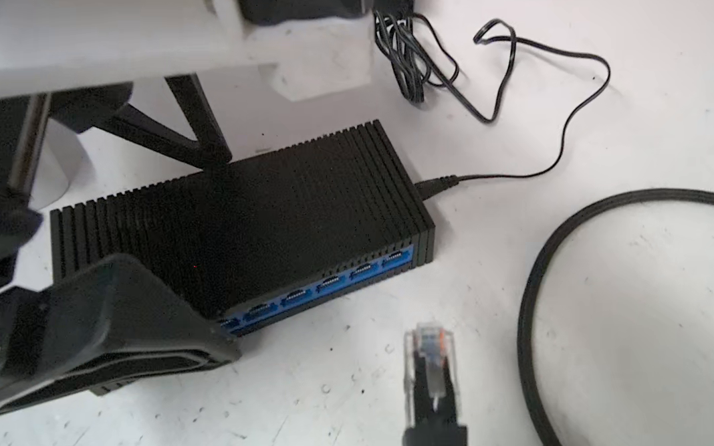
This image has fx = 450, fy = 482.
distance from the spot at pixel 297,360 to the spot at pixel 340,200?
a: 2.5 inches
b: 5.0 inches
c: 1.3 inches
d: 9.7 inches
a

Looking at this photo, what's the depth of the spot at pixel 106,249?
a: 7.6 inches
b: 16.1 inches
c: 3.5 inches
a

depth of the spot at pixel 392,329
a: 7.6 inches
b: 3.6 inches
a

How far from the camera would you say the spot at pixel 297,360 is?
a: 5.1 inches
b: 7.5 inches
b

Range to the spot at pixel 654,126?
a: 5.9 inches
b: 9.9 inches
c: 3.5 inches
b

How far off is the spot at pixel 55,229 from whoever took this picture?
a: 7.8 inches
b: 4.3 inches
a

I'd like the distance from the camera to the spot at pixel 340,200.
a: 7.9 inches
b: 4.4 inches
a

